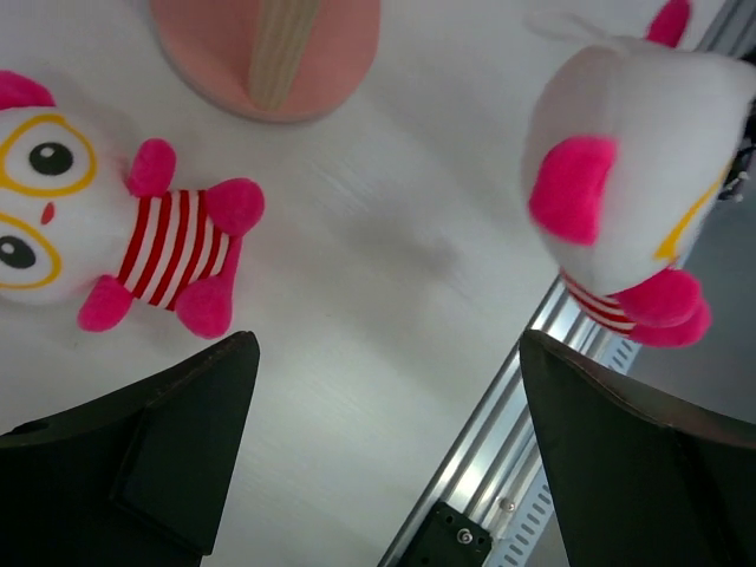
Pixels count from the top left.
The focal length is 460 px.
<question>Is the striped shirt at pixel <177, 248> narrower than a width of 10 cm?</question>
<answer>Yes.</answer>
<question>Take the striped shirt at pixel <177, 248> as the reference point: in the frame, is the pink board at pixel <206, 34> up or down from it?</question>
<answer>Up.</answer>
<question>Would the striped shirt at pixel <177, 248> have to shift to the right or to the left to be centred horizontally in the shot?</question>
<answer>Right.</answer>
